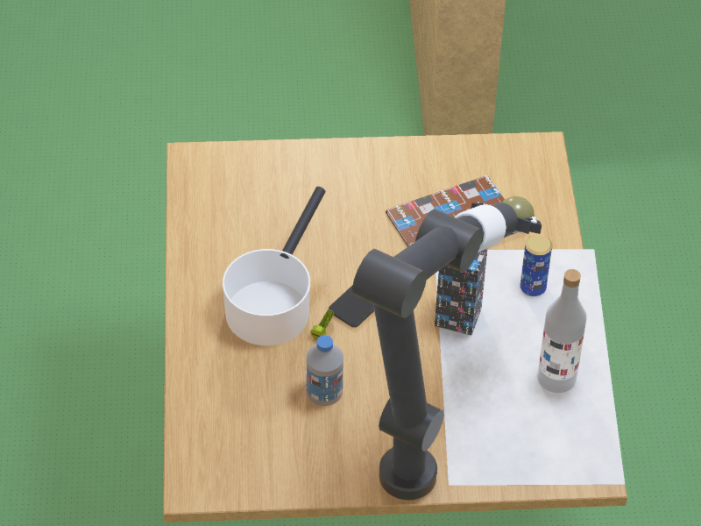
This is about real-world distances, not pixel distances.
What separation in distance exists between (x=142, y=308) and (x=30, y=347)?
300mm

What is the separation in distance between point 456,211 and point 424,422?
723 millimetres

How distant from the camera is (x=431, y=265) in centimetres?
316.9

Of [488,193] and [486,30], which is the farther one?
[486,30]

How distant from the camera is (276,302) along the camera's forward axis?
3.902 meters

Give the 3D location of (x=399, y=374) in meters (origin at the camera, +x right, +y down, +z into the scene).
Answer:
(0.081, 0.186, 3.281)

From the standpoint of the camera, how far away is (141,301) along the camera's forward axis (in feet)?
16.406

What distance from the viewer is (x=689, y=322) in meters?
4.982

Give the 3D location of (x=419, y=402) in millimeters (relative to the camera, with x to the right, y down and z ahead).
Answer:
(118, 241, 3390)

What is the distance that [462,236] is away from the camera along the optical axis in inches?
129.91

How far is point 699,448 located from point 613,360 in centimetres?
32.2

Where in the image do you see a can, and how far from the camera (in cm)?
[535, 265], 384.9 cm

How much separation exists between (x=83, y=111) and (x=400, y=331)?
2.492m

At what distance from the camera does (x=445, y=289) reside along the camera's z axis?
3781mm

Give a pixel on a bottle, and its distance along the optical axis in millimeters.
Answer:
(324, 372), 3661 millimeters

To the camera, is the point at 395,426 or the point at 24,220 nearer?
the point at 395,426

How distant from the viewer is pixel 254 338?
382.2cm

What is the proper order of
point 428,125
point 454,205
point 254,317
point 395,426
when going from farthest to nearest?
point 428,125
point 454,205
point 254,317
point 395,426

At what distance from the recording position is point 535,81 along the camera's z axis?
18.215 feet
